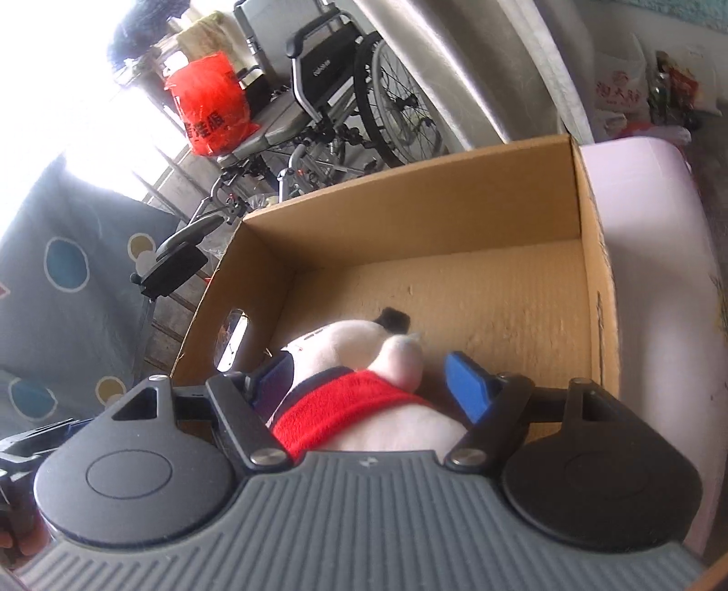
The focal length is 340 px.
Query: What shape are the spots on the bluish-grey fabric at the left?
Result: Round, like circles
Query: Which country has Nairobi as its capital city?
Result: Kenya
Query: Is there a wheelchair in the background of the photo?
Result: Yes, there is a wheelchair in the background.
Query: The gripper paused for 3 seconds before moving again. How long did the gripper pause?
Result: It paused for 3 seconds.
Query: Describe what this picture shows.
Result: A gripper is over an open brown cardboard box holding a white and red plush toy, with a wheelchair and a red plastic bag behind it.
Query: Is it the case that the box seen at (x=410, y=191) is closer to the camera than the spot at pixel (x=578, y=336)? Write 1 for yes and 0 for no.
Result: 0
